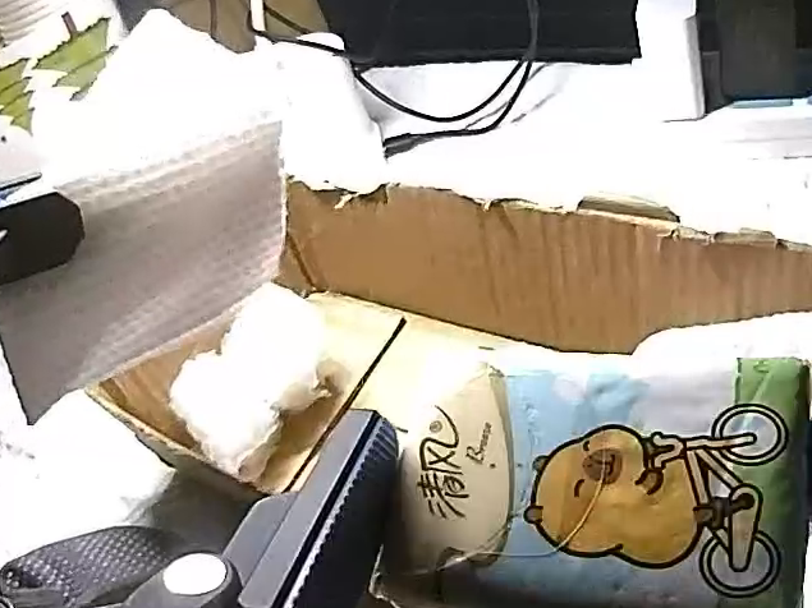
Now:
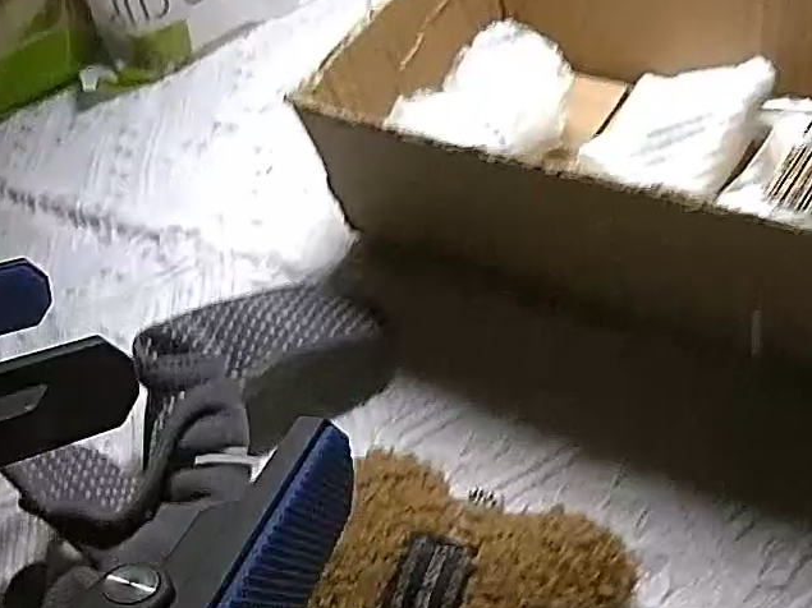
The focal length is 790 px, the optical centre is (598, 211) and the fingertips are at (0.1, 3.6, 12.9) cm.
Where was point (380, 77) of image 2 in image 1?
[159, 371]
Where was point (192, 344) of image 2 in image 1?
[40, 577]
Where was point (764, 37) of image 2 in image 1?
[502, 280]
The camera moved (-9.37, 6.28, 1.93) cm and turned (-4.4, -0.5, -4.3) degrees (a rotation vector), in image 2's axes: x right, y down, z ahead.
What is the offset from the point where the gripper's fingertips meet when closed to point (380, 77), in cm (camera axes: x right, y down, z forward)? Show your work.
Match in image 1: (159, 371)
Lens distortion: too large to triangulate
Depth by eye ~ 25.9 cm
Right of the camera ~ -7.4 cm
Down from the camera ~ -4.6 cm
Offset = (right, down, depth) - fingertips = (-7.4, -4.6, 25.9) - (0.1, 3.6, 12.9) = (-7.5, -8.2, 13.0) cm
Between the fingers? no
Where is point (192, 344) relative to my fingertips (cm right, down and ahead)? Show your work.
Match in image 1: (40, 577)
Lens distortion: too large to triangulate
Depth by eye ~ 19.9 cm
Right of the camera ~ -11.4 cm
Down from the camera ~ 3.8 cm
Offset = (right, down, depth) - fingertips = (-11.4, 3.8, 19.9) - (0.1, 3.6, 12.9) = (-11.5, 0.2, 7.0) cm
Between the fingers? no
